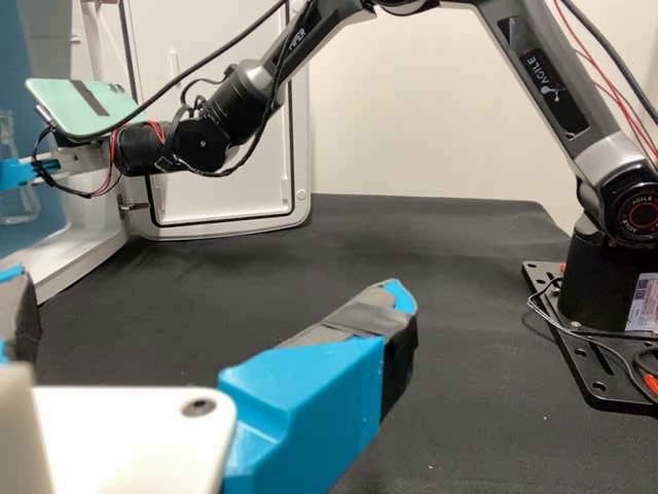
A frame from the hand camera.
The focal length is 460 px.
What depth would a depth sensor at the camera report for point (346, 85)? I need it in cm.
Answer:
81.6 cm
Can you tell if point (544, 230) is closer to the camera than point (85, 277)? Return a boolean.
Answer:
false
Ranking point (439, 439) and point (301, 218) by distance from the camera, which comes out farther?
Answer:
point (301, 218)
Point (184, 33) is it farther from camera than point (410, 110)? Return a boolean.
Answer:
false
how far away is point (184, 33) from point (439, 439)
I need it in cm.
Answer:
55.6 cm
